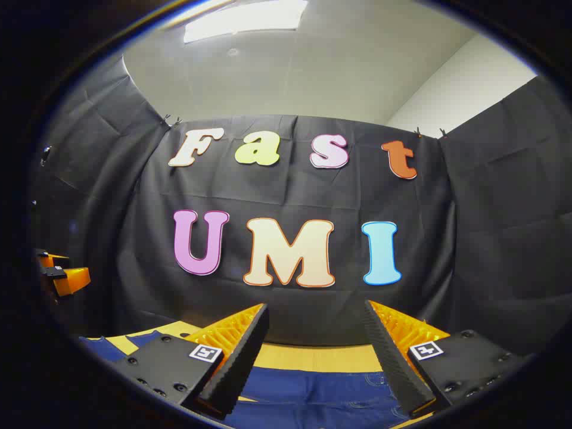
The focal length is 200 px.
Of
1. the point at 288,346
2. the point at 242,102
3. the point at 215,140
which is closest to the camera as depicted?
the point at 288,346

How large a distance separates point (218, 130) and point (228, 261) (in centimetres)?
72.8

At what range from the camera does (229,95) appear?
66.58 inches

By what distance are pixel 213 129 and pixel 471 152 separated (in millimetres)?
1384

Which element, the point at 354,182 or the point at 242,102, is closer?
the point at 354,182

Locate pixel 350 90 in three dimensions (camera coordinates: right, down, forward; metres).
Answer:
(0.568, -1.415, 1.427)

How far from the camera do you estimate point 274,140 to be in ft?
2.79

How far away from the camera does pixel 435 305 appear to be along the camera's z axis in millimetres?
590

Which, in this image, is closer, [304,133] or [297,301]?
[297,301]

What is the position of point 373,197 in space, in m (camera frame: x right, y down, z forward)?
(0.364, -0.084, 0.737)

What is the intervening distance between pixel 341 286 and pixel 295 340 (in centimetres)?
30.6

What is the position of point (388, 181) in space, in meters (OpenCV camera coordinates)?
(0.463, -0.177, 0.765)

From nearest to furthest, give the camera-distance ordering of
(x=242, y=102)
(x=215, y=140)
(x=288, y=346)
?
(x=288, y=346)
(x=215, y=140)
(x=242, y=102)

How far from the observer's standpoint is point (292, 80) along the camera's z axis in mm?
1425

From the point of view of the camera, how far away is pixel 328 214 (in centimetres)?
71.3

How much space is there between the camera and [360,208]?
0.72m

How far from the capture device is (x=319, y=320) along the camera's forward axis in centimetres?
57.5

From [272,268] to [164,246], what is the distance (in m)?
0.49

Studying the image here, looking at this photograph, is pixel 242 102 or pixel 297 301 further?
pixel 242 102

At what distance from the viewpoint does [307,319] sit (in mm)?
577

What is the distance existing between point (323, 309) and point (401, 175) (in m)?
0.76

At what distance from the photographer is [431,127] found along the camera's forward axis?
37.18 inches

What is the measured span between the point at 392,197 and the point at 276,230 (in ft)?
1.74
